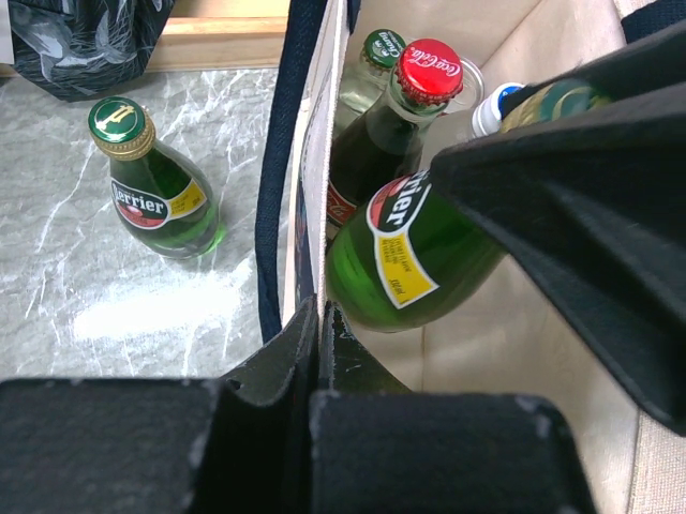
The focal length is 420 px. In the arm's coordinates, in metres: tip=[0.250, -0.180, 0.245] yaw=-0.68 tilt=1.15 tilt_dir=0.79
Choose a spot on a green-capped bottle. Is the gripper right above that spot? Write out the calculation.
Green-capped bottle: at (165, 206)
Spot straight below the gripper: (278, 344)
Offset right in the picture ≈ -0.082 m
Offset up in the picture ≈ 0.075 m
Picture right, in the arm's axes = (cos(yaw), sin(yaw)) = (cos(-0.68), sin(-0.68)) = (0.778, -0.629)
Picture up, in the arm's axes = (-sin(yaw), cos(yaw)) = (0.629, 0.778)
Move = offset right · picture right + offset up · picture up = -0.082 · (0.778, -0.629) + 0.075 · (0.629, 0.778) = (-0.017, 0.110) m
New position = tip + move = (0.250, -0.180) + (-0.017, 0.110) = (0.233, -0.070) m
Length of the move = √((-0.017)² + 0.110²) = 0.111 m
Lined up (within 0.02 m)? 0.111 ≥ 0.02, so no
